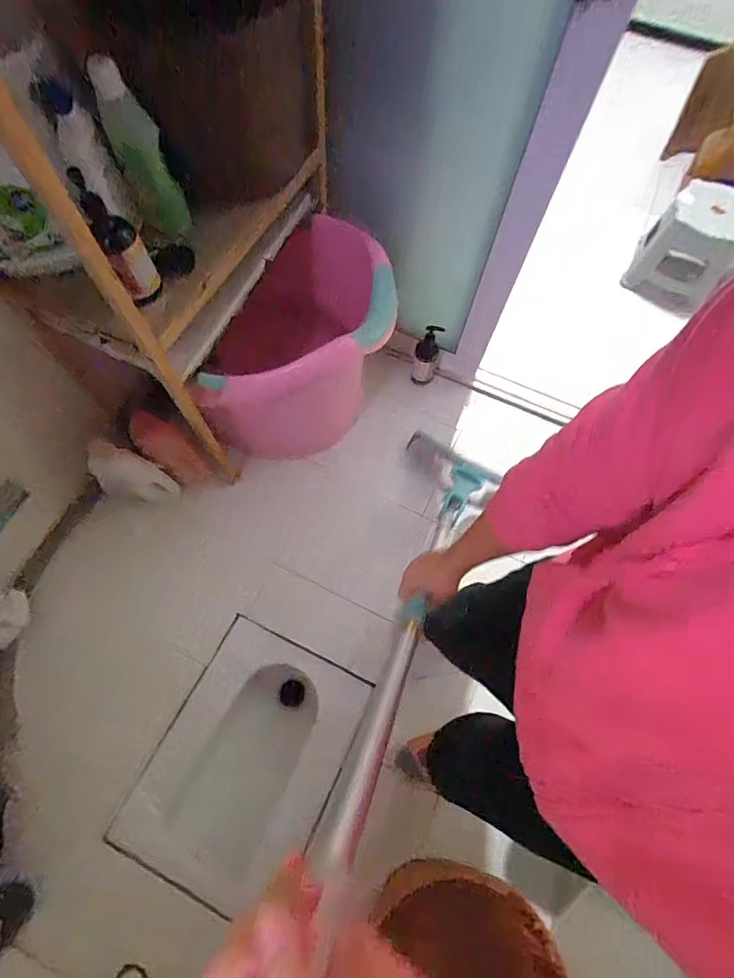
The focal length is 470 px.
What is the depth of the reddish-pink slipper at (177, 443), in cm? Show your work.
Opposite edges: (131, 414), (214, 477)
Actual size across the view: about 27.7 cm
Apparent size = sqrt((214 - 131)^2 + (477 - 414)^2) = 104 px
Distance from the camera = focal length * actual size / apparent size = 470 * 27.7 / 104 = 125.2 cm
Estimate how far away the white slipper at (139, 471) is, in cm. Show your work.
Opposite edges: (87, 459), (180, 495)
Actual size across the view: about 25.8 cm
Apparent size = sqrt((180 - 87)^2 + (495 - 459)^2) = 100 px
Distance from the camera = focal length * actual size / apparent size = 470 * 25.8 / 100 = 121.3 cm
